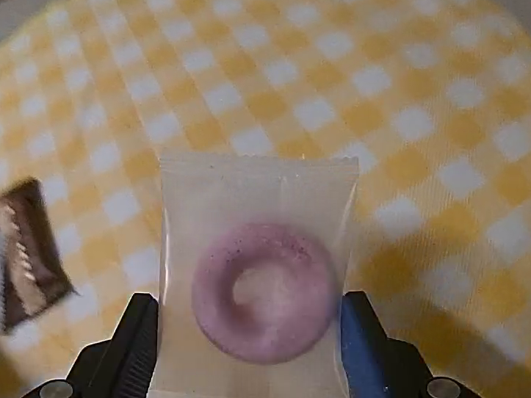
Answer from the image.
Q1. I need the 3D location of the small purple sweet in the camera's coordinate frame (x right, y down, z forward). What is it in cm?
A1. (0.5, 2.7, 11.9)

